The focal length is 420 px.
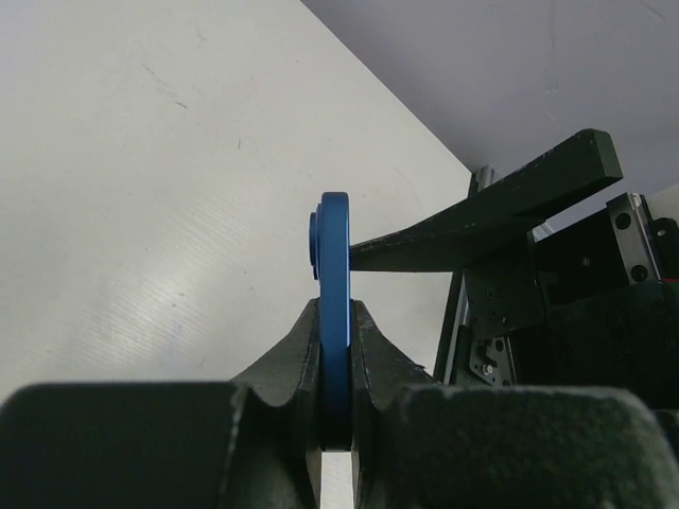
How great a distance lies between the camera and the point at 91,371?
0.997 ft

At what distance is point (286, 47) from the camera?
0.541 metres

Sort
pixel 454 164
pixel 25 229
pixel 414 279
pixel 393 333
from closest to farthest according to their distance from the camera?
pixel 25 229, pixel 393 333, pixel 414 279, pixel 454 164

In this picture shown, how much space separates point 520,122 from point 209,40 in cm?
50.0

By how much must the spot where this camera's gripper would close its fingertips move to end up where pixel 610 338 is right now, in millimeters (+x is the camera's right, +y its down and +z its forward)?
(101, 11, 3)

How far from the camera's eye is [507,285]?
0.202m

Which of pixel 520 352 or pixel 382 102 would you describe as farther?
pixel 382 102

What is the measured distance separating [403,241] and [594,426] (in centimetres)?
16.0

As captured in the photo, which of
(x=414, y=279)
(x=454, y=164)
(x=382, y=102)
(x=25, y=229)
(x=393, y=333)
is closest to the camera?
(x=25, y=229)

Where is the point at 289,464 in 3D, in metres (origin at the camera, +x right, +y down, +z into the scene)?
(-0.008, 0.029, 0.059)

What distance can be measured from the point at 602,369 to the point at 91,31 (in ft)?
1.564

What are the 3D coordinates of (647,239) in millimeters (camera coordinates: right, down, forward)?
(112, -8, 152)

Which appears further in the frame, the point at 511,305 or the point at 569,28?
the point at 569,28

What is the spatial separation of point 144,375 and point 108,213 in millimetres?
137

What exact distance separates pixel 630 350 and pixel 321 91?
503 mm

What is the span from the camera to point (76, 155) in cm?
34.3

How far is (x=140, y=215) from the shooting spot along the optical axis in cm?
36.0

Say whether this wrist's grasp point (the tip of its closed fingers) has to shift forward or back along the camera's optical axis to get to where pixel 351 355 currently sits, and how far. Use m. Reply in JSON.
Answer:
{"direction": "back", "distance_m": 0.056}

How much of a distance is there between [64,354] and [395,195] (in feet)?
1.407

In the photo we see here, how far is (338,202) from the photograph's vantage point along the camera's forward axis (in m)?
0.117

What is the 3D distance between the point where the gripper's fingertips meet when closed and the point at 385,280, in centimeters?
37.7

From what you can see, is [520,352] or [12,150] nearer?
[520,352]

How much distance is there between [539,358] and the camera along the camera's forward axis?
192 millimetres

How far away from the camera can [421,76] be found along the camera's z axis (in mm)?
676

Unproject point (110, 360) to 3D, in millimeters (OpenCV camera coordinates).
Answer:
(-176, 75, 314)

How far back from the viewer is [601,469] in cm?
3.0

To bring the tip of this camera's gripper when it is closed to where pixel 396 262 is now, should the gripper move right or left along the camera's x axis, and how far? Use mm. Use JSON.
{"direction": "right", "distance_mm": 28}
